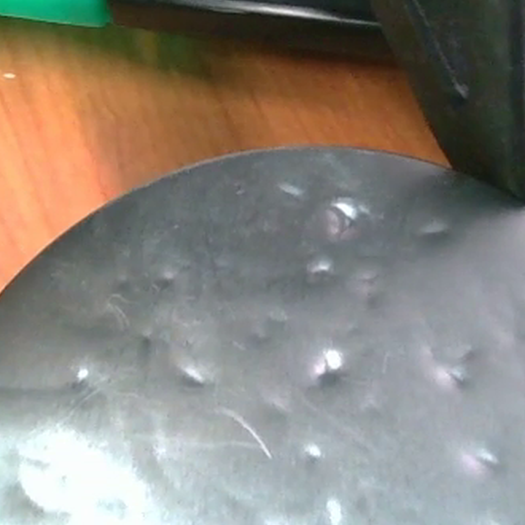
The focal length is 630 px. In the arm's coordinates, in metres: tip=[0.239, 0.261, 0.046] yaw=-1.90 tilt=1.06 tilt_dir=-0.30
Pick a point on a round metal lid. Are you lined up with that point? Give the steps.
Round metal lid: at (293, 363)
Spot straight below the gripper: (292, 420)
Gap right in the picture ~ 0.002 m
Gap up in the picture ~ -0.003 m
Picture right, in the arm's axes = (cos(yaw), sin(yaw)) = (cos(-1.90), sin(-1.90)) = (-0.323, -0.946)
Picture up, in the arm's axes = (-sin(yaw), cos(yaw)) = (0.946, -0.323)
Move = gap right * picture right + gap up * picture up = 0.002 * (-0.323, -0.946) + (-0.003) * (0.946, -0.323) = (-0.003, -0.001) m
Goal = tip + move = (0.239, 0.261) + (-0.003, -0.001) = (0.236, 0.260) m
Length of the move = sqrt((-0.003)**2 + (-0.001)**2) = 0.003 m
Lined up (within 0.02 m)? 0.003 < 0.02, so yes
